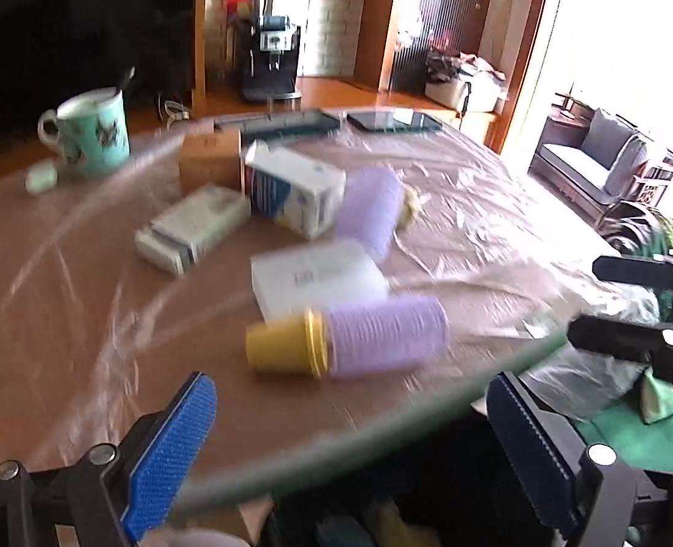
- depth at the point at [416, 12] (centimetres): 147.8
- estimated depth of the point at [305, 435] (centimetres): 18.6
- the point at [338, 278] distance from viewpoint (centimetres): 24.1
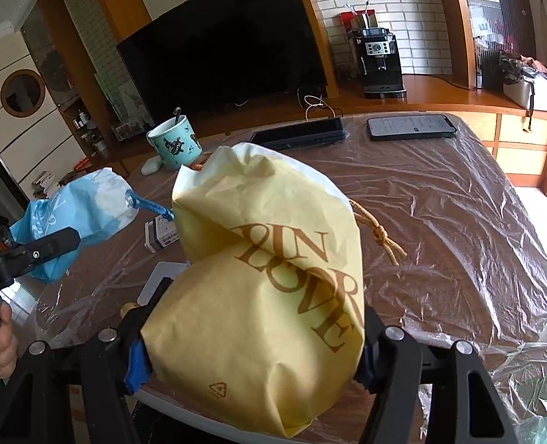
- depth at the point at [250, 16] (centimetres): 103.8
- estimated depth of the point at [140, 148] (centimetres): 171.4
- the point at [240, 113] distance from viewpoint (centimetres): 149.5
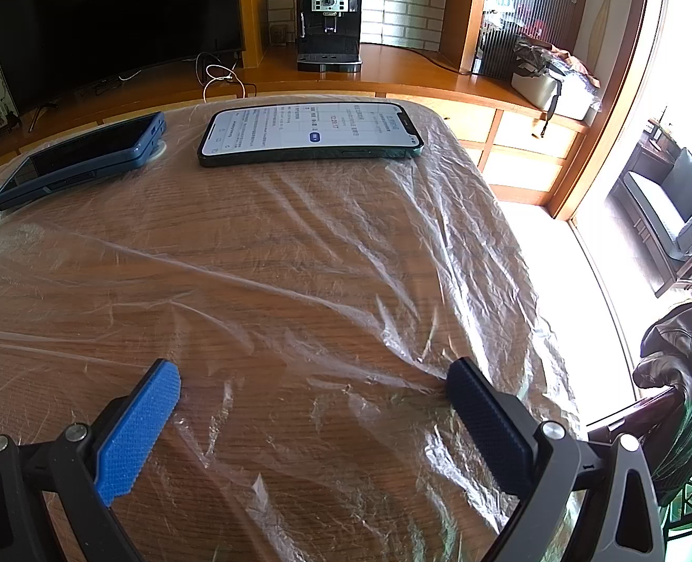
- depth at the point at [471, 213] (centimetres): 16.6
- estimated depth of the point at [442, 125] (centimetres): 22.3
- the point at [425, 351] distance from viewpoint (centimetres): 12.0
